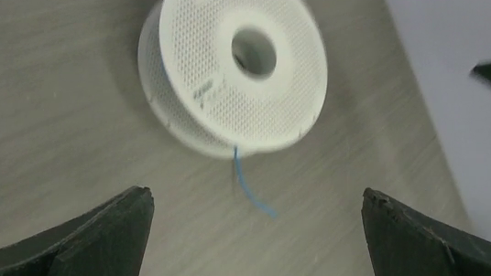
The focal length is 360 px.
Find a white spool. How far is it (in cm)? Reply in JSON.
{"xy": [232, 33], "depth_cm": 35.0}
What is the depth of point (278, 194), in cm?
44.1
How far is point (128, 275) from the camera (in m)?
0.120
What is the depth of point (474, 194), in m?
0.715
